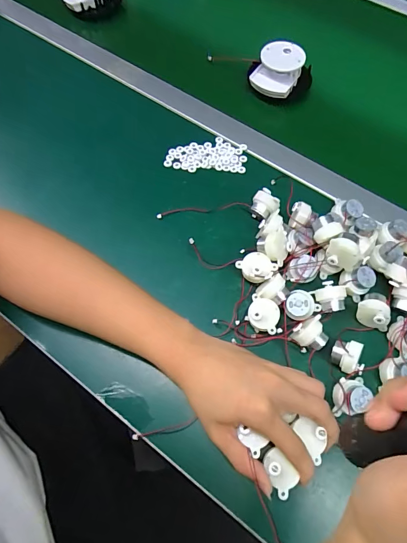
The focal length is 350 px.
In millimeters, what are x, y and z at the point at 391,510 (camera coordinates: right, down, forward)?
(75, 95, 137)

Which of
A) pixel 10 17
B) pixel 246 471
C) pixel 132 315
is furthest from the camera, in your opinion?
pixel 10 17

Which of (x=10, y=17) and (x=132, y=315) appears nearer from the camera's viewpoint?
(x=132, y=315)

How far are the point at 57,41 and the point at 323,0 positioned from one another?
50.4cm

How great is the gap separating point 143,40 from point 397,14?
459 mm

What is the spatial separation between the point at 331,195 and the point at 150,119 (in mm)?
284

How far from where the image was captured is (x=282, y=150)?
481 mm

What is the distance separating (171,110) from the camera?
1.718 ft

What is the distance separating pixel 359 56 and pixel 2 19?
0.640 meters

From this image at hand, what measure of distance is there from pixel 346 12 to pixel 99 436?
2.721 feet

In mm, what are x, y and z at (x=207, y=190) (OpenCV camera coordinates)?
(5, -104, 453)

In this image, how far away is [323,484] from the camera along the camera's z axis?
336mm

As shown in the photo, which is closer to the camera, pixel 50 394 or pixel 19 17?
pixel 50 394

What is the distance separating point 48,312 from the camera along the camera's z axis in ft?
1.168

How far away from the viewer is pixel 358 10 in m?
0.626

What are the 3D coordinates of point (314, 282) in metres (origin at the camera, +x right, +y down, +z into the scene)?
(0.129, 0.013, 0.401)

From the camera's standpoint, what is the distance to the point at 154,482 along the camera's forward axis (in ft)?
1.509

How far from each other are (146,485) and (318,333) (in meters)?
0.302

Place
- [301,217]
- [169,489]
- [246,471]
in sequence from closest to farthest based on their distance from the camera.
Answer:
[246,471] → [301,217] → [169,489]

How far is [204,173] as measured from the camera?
47.0 cm

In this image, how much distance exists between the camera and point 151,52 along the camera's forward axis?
23.91 inches

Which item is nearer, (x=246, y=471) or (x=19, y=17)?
(x=246, y=471)

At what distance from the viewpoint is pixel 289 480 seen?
0.981 ft
